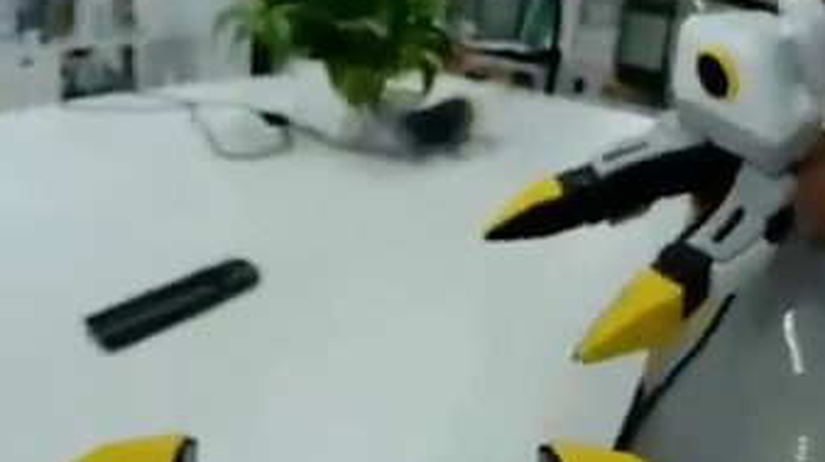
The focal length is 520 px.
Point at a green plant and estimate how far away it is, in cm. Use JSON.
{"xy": [378, 20], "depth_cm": 70.1}
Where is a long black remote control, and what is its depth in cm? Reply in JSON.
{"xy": [128, 323], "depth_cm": 32.3}
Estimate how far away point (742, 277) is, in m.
0.18
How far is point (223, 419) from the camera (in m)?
0.27
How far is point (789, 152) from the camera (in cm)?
18.0
